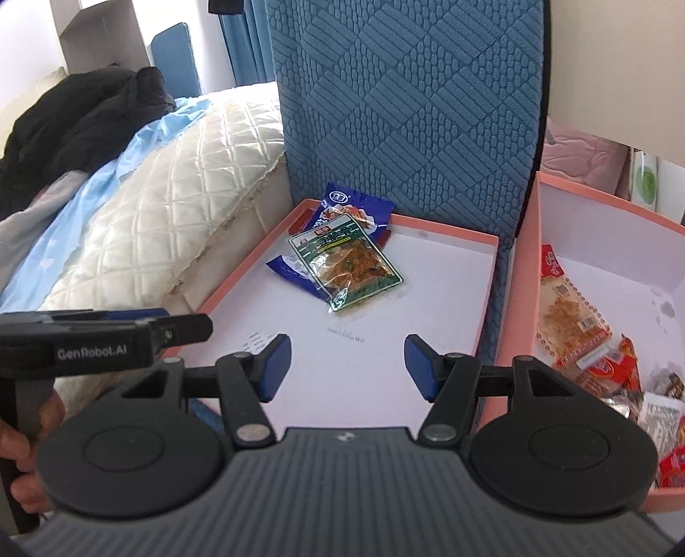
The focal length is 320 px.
- the deeper pink box @ (600,195) camera depth (cm): 28.9
- real distance the spot at pixel (386,404) to the deeper pink box @ (600,195) (cm): 34.8
- the spot at pixel (213,296) camera distance (cm): 37.7
- distance camera to the spot at pixel (406,197) (cm): 43.5
- the spot at pixel (236,331) range from camera (cm): 36.4
